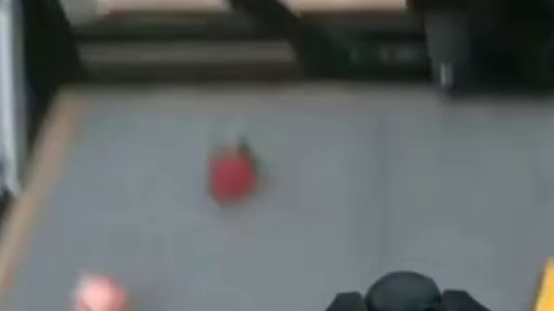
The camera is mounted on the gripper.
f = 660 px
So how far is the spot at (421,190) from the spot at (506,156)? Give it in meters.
Best guess: 0.072 meters.
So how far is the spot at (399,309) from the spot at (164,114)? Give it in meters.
Best guess: 0.431 meters.
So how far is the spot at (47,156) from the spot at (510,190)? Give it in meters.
Best guess: 0.332 meters.
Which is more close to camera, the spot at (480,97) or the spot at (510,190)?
The spot at (510,190), I think.
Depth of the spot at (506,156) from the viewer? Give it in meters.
Roughly 0.462 meters from the viewpoint.
